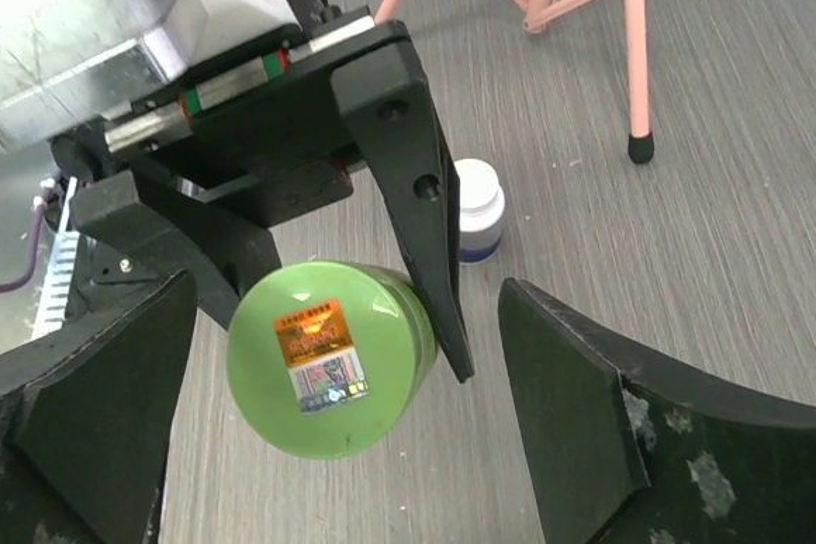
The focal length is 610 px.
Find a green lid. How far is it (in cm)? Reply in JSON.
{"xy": [331, 347], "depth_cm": 15.1}
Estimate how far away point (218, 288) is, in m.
0.19
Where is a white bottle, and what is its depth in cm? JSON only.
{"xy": [480, 193], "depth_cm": 41.9}
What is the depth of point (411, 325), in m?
0.15
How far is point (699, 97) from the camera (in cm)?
52.5
